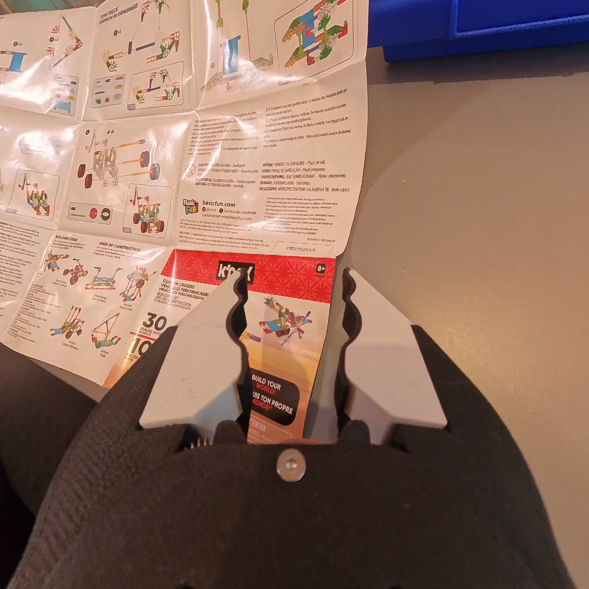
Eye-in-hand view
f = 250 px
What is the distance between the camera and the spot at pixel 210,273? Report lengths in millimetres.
approximately 235 millimetres
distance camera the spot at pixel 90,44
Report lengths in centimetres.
approximately 33.3 centimetres
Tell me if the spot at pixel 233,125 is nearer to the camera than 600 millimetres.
yes
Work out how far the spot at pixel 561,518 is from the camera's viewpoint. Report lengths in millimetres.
approximately 110 millimetres
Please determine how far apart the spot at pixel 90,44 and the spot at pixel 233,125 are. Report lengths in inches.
approximately 11.1 inches
